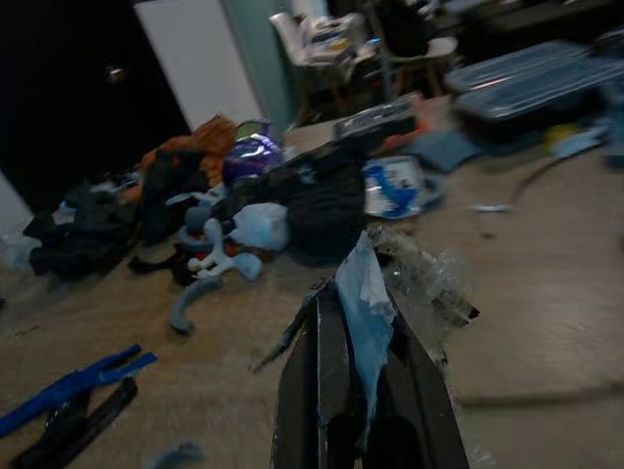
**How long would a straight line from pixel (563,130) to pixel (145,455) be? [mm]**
410 mm

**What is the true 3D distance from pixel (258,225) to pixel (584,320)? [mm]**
231 mm

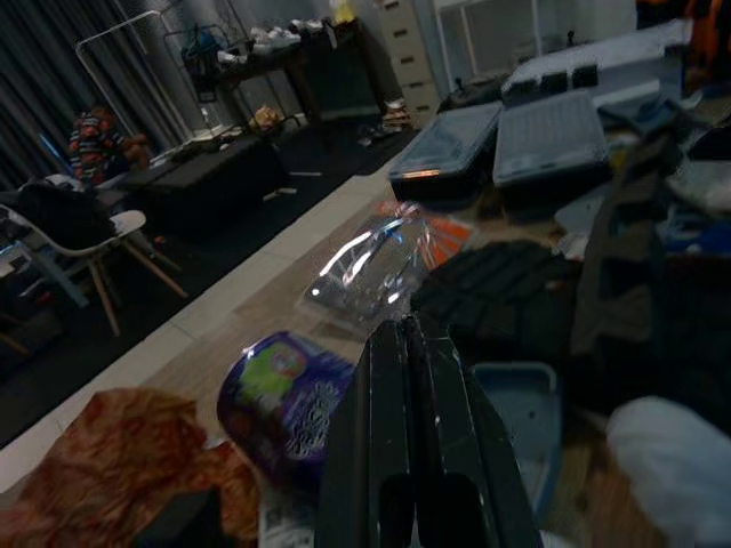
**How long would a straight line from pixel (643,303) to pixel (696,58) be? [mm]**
376 mm

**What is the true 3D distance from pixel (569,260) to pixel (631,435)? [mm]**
124 mm

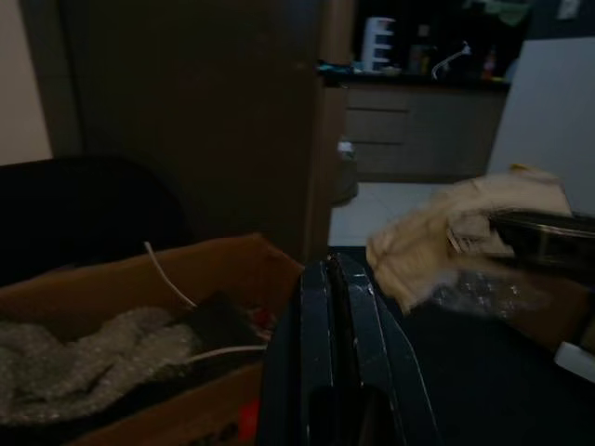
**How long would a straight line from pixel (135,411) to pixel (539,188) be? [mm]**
403 mm

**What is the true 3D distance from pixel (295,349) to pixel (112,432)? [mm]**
384 mm

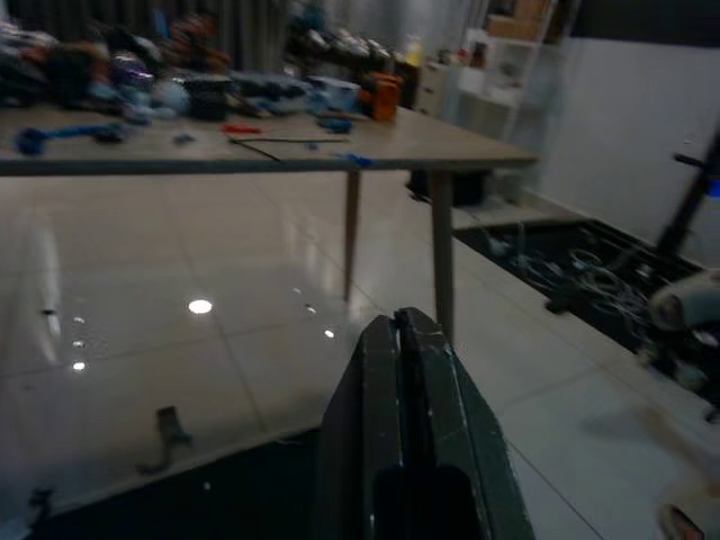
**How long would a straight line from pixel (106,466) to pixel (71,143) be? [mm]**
679 mm

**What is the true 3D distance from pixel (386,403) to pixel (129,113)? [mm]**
870 mm

